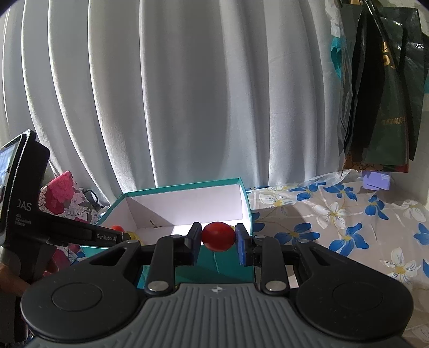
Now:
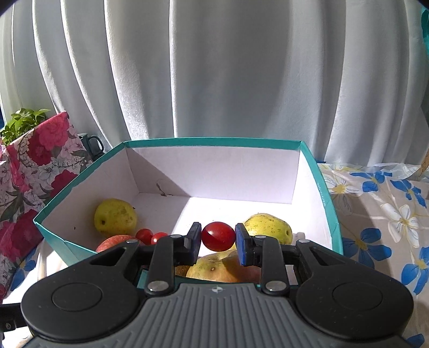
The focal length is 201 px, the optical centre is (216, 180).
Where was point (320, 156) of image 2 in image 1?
[264, 183]
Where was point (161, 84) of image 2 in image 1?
[141, 148]
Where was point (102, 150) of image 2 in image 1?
[96, 201]
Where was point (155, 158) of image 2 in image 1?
[147, 202]
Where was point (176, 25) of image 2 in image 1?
[148, 104]
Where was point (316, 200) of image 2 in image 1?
[246, 211]
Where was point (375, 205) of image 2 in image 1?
[307, 208]
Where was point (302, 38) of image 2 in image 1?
[237, 100]
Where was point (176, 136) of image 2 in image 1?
[157, 185]
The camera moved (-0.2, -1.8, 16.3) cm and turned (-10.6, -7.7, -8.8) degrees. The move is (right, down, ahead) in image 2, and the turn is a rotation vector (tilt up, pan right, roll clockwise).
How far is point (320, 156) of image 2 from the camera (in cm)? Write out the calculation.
Same point in image 1: (264, 183)
Lens distortion: too large to triangulate
Depth ≈ 41.0 cm
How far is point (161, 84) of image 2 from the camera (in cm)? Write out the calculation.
Same point in image 1: (141, 148)
Lens distortion: too large to triangulate
Depth ≈ 37.3 cm
